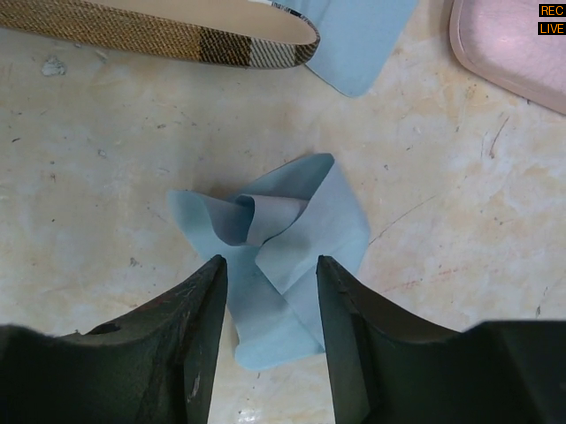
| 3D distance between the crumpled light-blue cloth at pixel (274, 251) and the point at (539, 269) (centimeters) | 19.7 |
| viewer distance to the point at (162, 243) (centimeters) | 16.5 |
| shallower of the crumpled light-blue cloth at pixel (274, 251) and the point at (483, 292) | crumpled light-blue cloth at pixel (274, 251) |
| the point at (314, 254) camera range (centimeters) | 16.6 |
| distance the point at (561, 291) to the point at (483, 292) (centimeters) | 6.9 |
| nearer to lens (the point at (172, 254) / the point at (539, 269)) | point at (172, 254) |
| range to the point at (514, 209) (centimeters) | 21.9 |
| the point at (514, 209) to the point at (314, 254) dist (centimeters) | 14.5 |
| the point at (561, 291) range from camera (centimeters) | 24.1 |
